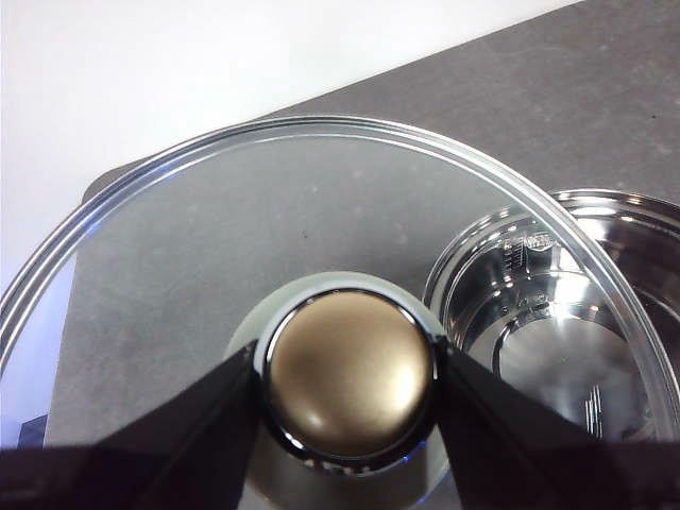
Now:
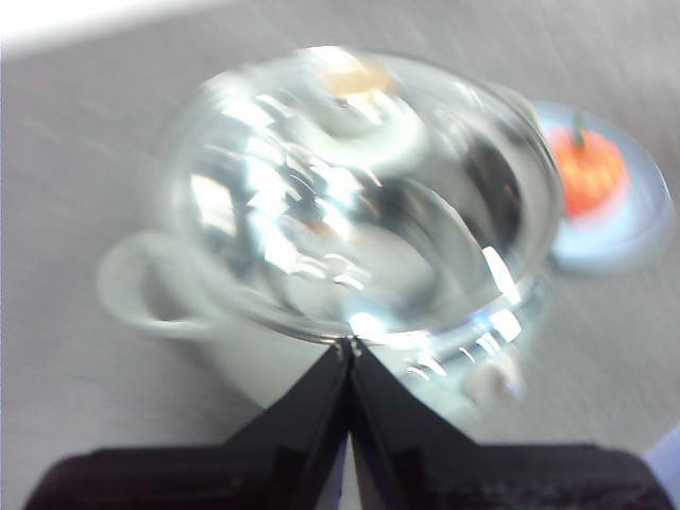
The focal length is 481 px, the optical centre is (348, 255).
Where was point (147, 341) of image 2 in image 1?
hidden
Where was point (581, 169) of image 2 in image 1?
out of view
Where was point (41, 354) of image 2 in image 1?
hidden
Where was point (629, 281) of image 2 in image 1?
out of view
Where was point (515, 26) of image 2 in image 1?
out of view
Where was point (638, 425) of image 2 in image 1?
out of view
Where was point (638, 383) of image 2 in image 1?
out of view
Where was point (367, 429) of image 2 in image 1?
on the gripper
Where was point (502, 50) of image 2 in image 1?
out of view
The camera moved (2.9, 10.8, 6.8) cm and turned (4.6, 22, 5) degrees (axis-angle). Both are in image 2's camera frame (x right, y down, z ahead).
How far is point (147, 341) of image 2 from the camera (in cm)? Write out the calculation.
In image 1: hidden, so can't triangulate
Depth ≈ 38.9 cm
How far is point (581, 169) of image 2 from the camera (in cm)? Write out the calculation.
In image 1: out of view, so can't triangulate
Depth ≈ 43.1 cm
